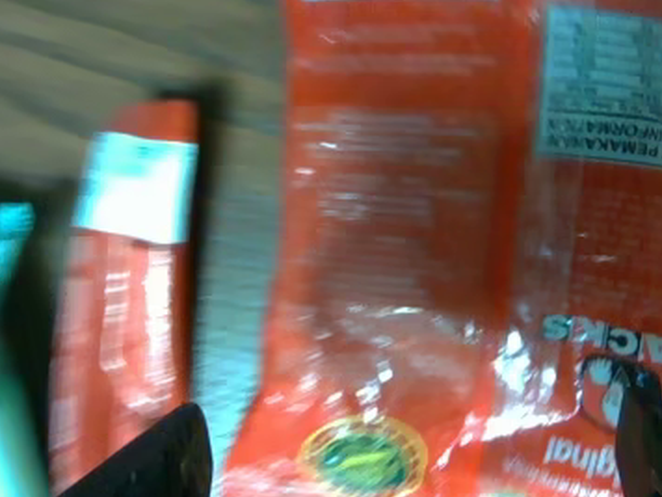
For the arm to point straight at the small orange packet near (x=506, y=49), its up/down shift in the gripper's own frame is 2in up.
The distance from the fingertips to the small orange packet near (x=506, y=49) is 3in.
